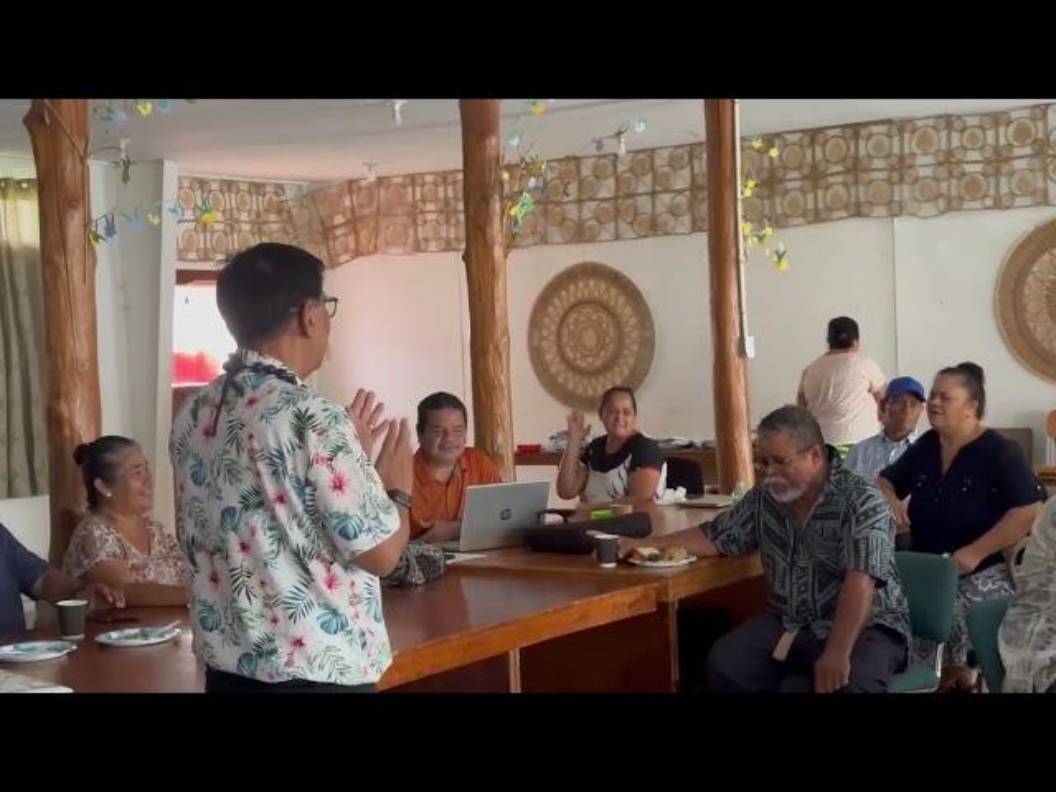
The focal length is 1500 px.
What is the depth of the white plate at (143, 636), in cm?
350.2
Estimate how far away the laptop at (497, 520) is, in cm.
490.2
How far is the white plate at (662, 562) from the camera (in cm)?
444.9
